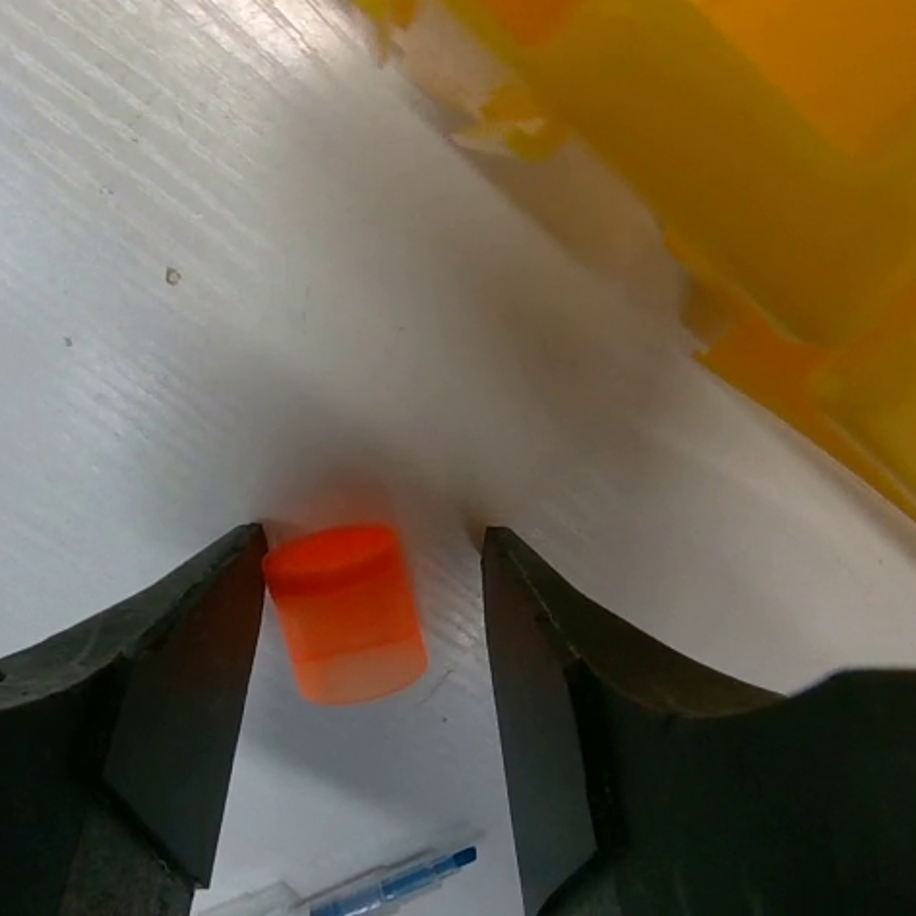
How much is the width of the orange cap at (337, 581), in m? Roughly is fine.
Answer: It's about 0.03 meters across.
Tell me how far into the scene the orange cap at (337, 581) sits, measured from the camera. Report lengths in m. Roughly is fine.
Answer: Depth: 0.14 meters.
